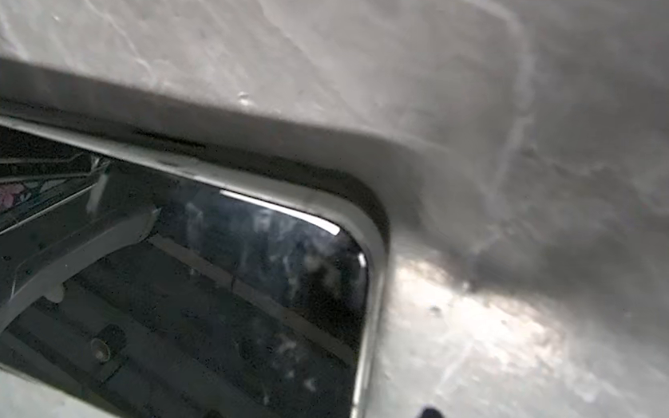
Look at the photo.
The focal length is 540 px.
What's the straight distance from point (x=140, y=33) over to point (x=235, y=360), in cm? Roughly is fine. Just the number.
8

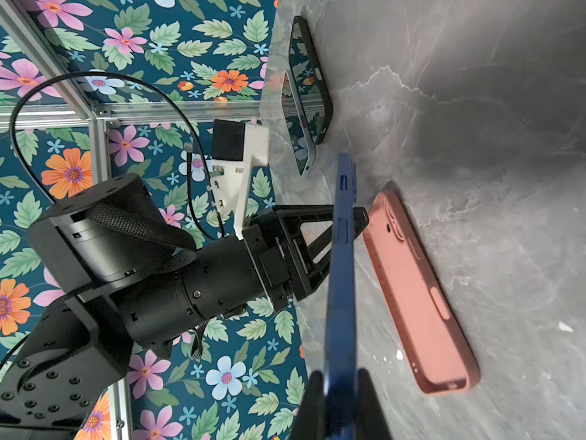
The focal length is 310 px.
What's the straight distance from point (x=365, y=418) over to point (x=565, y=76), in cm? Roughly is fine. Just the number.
15

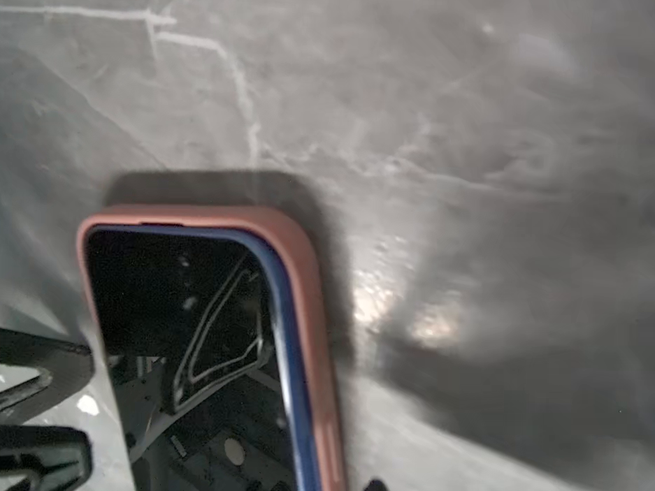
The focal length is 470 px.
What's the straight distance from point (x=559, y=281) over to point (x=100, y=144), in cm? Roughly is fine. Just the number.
12

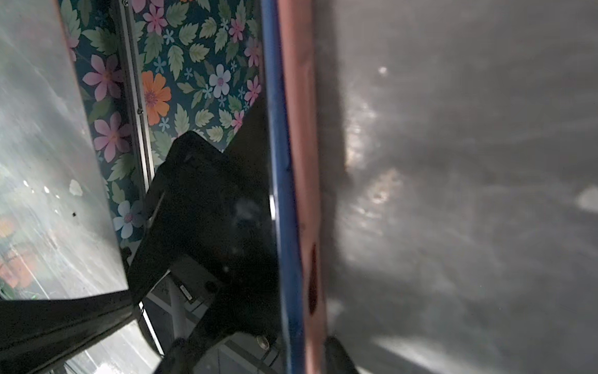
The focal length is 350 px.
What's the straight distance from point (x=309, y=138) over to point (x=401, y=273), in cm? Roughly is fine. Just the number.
4

